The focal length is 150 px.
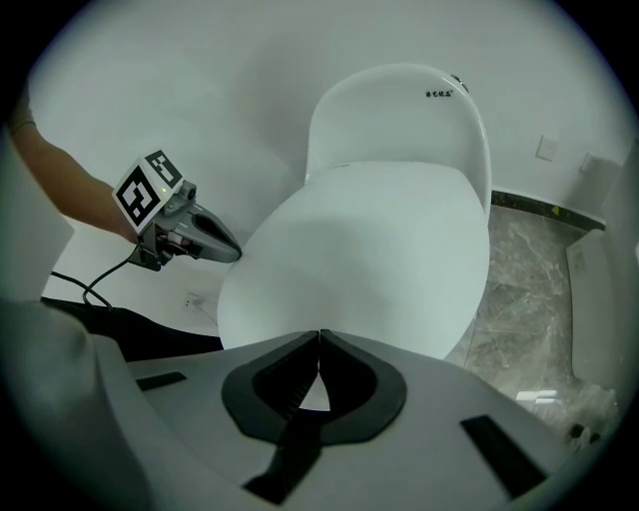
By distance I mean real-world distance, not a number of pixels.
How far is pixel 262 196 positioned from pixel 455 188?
80.5 centimetres

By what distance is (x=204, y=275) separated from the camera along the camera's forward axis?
56.3 cm

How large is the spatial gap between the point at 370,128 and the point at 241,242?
699 millimetres

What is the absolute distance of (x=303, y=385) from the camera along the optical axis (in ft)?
0.276

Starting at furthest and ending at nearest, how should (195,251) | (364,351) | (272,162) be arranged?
(272,162)
(195,251)
(364,351)

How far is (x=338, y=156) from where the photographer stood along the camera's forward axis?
340 mm

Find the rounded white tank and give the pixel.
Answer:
[400,110]

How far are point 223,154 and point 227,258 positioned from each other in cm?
64.7

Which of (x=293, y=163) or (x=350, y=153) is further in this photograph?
(x=293, y=163)

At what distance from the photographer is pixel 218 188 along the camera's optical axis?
560 mm

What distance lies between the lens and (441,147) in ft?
0.662

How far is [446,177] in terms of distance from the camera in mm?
183

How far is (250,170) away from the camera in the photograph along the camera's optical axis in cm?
66.2

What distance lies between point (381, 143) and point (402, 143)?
0.150 feet

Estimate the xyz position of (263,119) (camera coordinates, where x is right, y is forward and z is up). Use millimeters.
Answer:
(-300, 586, 686)

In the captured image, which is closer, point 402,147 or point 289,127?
point 402,147

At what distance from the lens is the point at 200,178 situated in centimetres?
48.8

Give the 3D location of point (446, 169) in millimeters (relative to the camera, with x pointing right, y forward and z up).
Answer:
(210, 191, 143)
